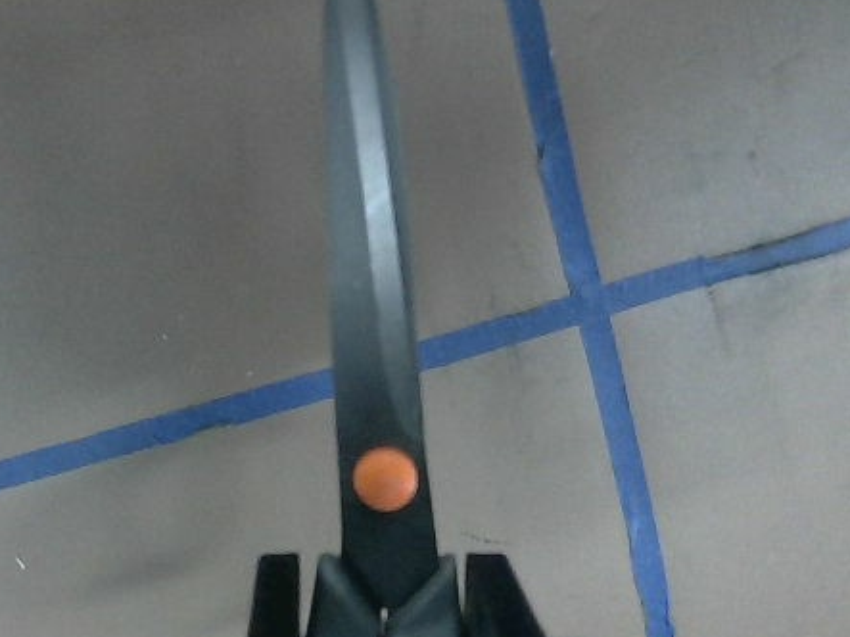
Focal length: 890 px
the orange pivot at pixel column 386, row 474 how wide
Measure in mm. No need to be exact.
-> 10 mm
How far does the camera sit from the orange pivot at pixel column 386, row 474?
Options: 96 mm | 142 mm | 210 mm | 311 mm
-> 142 mm
